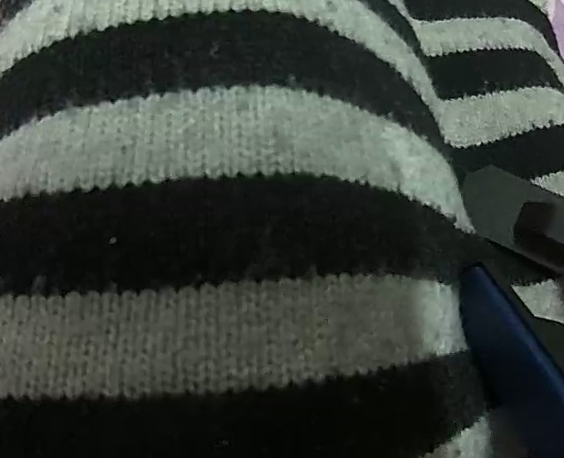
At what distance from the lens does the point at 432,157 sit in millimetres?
100

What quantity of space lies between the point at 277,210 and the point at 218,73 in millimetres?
23

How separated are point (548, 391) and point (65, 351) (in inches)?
2.97

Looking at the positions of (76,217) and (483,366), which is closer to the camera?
(76,217)

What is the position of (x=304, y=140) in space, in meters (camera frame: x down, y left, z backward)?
(-0.014, -0.003, -0.078)

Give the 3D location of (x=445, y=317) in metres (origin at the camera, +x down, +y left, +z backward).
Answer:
(0.017, -0.030, -0.090)

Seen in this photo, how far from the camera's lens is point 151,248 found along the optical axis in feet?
0.22

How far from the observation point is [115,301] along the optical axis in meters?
0.07

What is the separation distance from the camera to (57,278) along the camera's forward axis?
65 millimetres

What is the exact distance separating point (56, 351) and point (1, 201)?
0.03 metres

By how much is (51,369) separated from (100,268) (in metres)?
0.02

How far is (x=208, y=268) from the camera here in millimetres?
69

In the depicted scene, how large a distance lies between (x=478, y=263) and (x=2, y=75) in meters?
0.10

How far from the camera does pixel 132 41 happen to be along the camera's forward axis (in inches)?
2.97

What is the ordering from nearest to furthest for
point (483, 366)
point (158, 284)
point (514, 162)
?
1. point (158, 284)
2. point (483, 366)
3. point (514, 162)

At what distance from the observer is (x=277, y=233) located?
0.07 m

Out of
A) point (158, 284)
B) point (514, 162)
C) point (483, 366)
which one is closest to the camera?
point (158, 284)

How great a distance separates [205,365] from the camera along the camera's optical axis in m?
0.07

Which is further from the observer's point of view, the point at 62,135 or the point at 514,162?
the point at 514,162

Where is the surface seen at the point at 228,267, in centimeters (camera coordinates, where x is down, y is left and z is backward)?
(0.5, 0.7, -7.0)

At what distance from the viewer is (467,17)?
155mm

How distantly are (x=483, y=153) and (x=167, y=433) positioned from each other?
116 millimetres
